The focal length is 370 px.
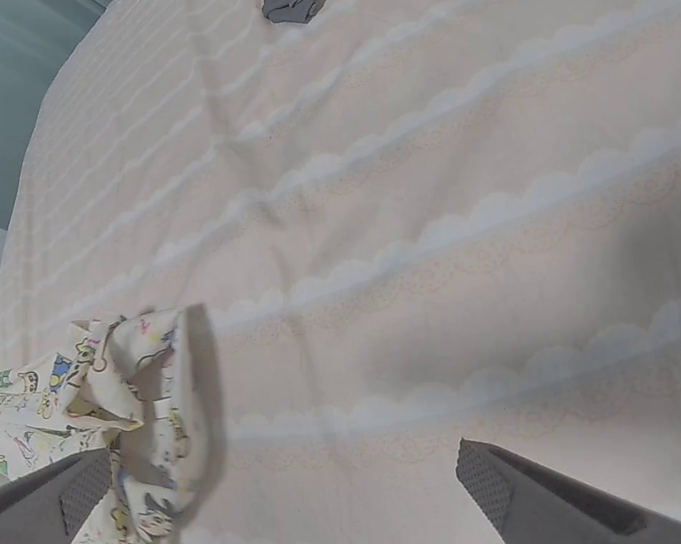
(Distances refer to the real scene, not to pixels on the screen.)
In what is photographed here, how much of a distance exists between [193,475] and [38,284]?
49.5cm

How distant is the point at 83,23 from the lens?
41.60 inches

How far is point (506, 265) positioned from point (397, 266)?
56 mm

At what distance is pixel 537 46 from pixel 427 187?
0.11 meters

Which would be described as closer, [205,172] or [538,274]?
[538,274]

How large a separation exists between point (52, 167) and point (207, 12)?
51.3cm

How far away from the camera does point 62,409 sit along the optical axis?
0.22m

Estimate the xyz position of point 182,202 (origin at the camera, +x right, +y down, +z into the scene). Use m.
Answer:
(-0.144, -0.065, 0.316)

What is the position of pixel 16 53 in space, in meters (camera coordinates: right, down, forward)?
(-1.296, -0.929, 1.015)

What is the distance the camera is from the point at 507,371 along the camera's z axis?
161 millimetres

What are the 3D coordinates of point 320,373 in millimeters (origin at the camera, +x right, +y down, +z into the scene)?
(-10, 57, 205)

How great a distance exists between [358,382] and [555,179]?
14.2cm

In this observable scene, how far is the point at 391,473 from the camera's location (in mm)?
171

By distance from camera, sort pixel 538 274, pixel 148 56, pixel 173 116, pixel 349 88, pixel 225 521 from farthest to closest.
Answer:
pixel 148 56, pixel 173 116, pixel 349 88, pixel 225 521, pixel 538 274

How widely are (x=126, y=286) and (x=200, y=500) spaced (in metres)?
0.22

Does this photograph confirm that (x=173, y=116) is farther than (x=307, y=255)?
Yes

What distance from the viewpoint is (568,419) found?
0.14m

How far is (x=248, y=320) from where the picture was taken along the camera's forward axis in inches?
9.43

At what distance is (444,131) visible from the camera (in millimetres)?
205

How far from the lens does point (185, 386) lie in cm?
23.1

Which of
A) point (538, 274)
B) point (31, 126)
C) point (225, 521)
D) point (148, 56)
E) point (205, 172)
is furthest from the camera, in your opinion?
point (31, 126)

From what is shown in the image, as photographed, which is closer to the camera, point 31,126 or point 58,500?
point 58,500

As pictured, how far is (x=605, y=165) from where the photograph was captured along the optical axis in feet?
0.52
